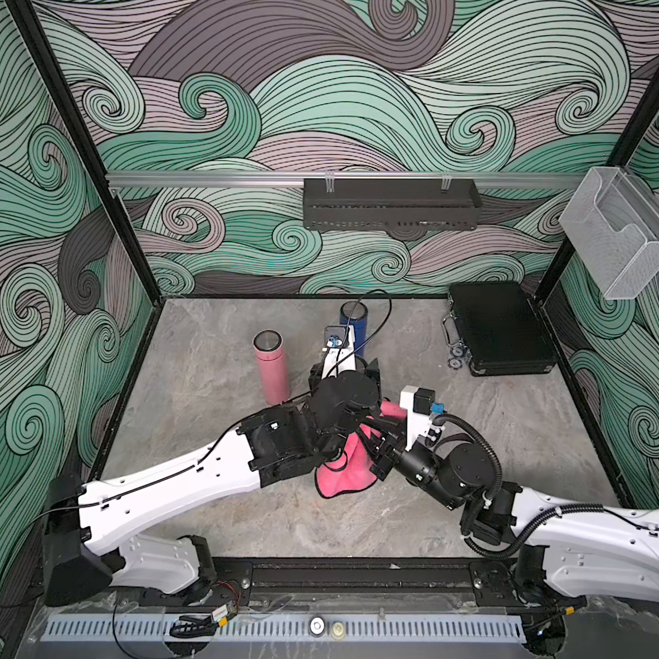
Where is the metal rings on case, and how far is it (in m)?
(452, 332), 1.146 m
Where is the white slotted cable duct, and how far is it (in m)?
(434, 629), 0.707 m
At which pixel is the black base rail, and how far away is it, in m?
(246, 581), 0.744 m
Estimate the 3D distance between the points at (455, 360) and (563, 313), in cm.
37.2
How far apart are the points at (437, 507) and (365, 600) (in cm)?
22.8
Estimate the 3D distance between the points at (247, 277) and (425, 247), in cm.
53.9
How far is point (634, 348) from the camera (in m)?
0.911
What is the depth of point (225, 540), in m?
0.807
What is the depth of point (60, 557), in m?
0.375
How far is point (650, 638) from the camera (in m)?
0.702
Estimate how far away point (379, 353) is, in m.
1.109
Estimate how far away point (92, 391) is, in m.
0.962
